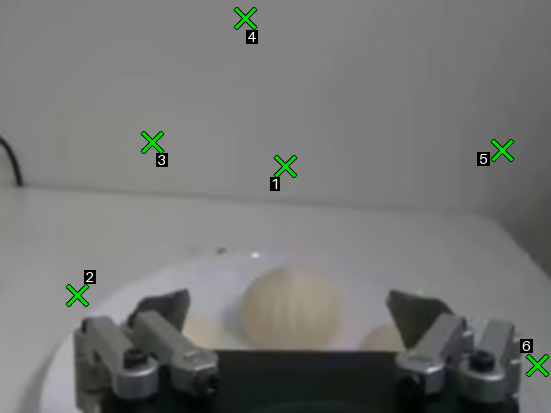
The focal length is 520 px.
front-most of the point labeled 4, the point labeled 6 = the point labeled 6
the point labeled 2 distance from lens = 47.7 cm
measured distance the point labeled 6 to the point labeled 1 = 34.6 cm
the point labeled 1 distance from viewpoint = 65.4 cm
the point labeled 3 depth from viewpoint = 64.9 cm
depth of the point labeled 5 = 63.4 cm
